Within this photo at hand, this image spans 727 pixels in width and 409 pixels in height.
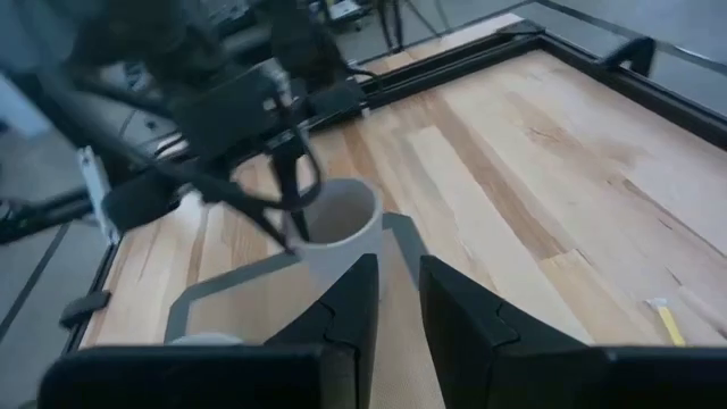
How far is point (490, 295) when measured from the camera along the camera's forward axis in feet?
0.25

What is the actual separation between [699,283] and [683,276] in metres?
0.01

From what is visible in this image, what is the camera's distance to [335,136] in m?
0.59

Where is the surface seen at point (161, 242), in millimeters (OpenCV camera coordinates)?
(-285, 51, 518)

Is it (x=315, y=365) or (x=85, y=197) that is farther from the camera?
(x=85, y=197)

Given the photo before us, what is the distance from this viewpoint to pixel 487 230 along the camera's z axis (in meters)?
0.38

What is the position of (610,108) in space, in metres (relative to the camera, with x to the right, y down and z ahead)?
(0.307, -0.122, 0.455)

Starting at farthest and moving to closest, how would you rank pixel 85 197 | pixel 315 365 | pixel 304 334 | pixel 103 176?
pixel 85 197 → pixel 103 176 → pixel 304 334 → pixel 315 365

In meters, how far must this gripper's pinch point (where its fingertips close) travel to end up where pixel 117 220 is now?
0.21

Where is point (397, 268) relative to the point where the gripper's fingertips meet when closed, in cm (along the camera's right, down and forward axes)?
(2.3, 4.5, 26.4)

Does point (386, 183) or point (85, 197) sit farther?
point (85, 197)

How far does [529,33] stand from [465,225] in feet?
1.37

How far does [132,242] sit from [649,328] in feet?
2.02

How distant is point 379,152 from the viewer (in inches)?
20.58

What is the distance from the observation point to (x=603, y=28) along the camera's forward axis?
7.535 feet

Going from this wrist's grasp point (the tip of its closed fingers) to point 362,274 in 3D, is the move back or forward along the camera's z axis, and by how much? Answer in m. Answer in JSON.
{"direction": "back", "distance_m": 0.020}

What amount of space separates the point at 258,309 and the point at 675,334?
0.36 meters

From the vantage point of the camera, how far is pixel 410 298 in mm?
345

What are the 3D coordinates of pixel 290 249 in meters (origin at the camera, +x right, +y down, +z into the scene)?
(-0.058, 0.034, 0.292)

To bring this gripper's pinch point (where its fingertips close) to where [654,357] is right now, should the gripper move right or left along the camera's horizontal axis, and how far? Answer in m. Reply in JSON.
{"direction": "right", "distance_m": 0.017}

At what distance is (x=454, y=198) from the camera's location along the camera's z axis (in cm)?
42.1

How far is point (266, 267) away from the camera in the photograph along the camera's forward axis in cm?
42.7

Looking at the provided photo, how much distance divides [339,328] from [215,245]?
0.46 m

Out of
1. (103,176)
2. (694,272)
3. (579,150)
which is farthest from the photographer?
(103,176)

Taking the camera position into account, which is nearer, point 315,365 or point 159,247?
point 315,365

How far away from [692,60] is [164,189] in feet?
8.11

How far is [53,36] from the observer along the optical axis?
0.605 ft
